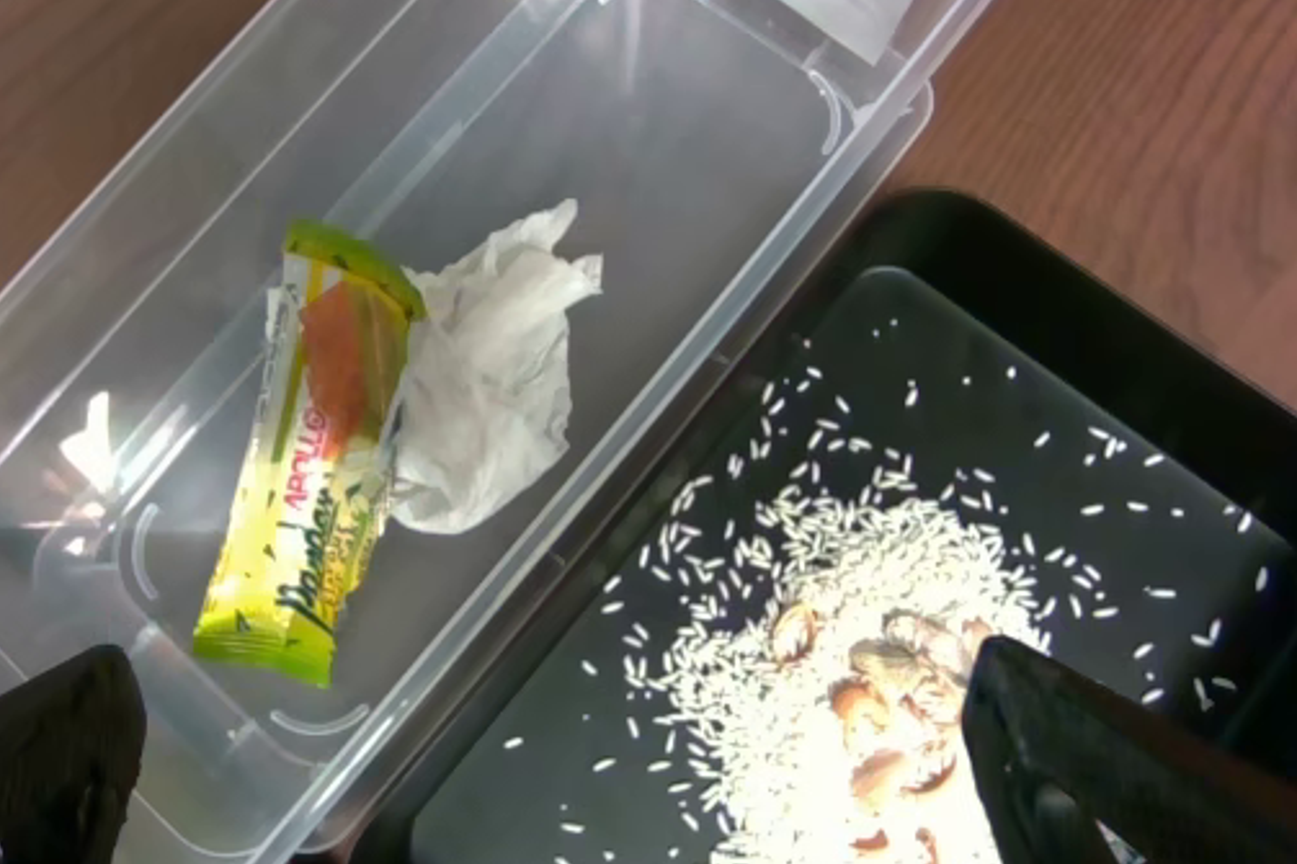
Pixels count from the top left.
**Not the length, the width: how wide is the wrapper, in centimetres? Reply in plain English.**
Roughly 4.1cm.

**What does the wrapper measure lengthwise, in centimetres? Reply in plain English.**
Around 12.8cm, longest side.

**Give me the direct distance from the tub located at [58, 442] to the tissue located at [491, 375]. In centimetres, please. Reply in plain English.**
I get 12.5cm.

